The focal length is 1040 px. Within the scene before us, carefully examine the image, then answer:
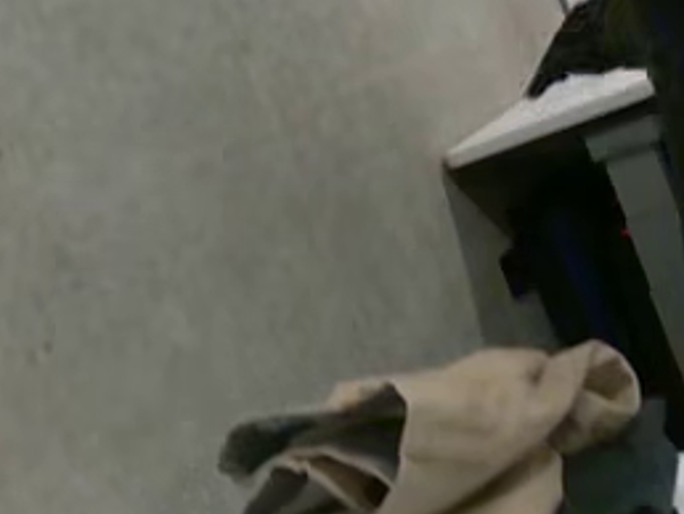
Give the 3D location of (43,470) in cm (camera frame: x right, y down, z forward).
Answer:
(-25.5, 18.3, 86.8)

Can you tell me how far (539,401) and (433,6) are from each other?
1.478 meters

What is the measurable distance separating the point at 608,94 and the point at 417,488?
4.144 ft

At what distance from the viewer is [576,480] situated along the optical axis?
0.573 m

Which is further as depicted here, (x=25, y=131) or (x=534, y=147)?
(x=534, y=147)

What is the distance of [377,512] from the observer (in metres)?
0.539

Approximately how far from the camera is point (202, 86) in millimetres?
1236

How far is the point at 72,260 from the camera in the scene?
0.969 m

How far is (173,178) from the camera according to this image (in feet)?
3.739

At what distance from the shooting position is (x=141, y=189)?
108.4 cm

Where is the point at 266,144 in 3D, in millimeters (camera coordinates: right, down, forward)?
(-98, -144, 1324)

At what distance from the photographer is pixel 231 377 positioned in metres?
1.132

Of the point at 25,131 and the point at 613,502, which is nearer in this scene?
the point at 613,502

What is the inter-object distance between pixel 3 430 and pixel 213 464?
27.5 cm

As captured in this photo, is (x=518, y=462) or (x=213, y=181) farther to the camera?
(x=213, y=181)

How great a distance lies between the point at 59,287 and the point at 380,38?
3.015 feet

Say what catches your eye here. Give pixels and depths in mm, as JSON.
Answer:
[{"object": "grey stand", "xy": [661, 245], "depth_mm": 1657}, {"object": "beige garment", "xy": [438, 502], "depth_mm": 541}]

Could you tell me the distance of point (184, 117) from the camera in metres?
1.185
